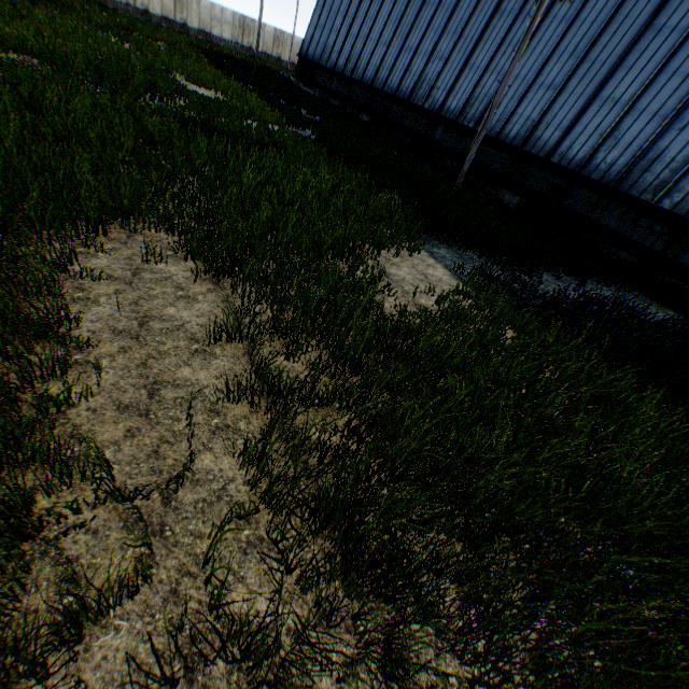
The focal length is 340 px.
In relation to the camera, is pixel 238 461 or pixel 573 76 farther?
pixel 573 76

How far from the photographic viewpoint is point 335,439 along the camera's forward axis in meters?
3.29

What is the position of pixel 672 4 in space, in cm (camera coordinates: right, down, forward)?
(1076, -1115, 1131)

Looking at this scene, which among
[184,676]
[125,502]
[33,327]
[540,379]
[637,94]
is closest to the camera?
[184,676]

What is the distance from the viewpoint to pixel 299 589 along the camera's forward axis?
90.4 inches

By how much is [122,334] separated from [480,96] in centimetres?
1954

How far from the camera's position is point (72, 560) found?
6.80 ft

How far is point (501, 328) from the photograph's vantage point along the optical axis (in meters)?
5.76

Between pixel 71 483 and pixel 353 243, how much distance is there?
5633mm

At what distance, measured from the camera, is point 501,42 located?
15.8 m

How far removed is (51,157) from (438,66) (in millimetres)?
20320

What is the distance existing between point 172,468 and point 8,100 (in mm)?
8372

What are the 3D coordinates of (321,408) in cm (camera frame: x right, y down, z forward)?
(-24, 66, 353)

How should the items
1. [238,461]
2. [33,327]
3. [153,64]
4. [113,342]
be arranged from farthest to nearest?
[153,64], [113,342], [33,327], [238,461]

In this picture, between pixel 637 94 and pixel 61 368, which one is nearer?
pixel 61 368

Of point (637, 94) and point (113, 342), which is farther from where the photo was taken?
point (637, 94)

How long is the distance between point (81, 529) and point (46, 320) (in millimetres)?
1906

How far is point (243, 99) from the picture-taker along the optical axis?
50.3 feet

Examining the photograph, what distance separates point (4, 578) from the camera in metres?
1.93

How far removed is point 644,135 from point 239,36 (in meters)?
47.1

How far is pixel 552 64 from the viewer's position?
14.0 m

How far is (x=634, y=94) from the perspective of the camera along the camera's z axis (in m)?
11.9

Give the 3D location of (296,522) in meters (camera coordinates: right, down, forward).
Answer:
(-0.36, 1.35, 2.61)
